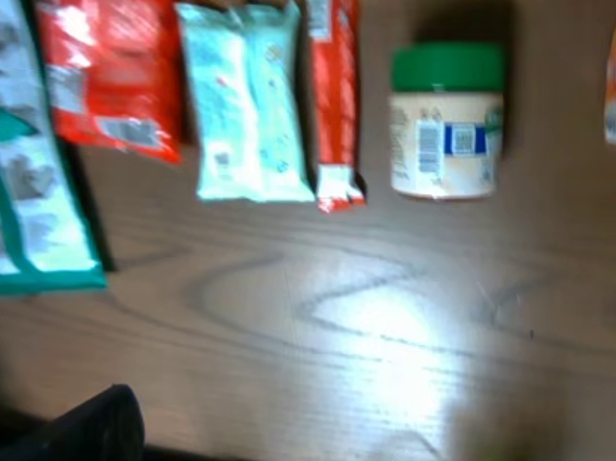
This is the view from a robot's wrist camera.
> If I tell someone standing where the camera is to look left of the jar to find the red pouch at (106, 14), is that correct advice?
yes
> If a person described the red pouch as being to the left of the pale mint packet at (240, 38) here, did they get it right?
yes
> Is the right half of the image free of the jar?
no
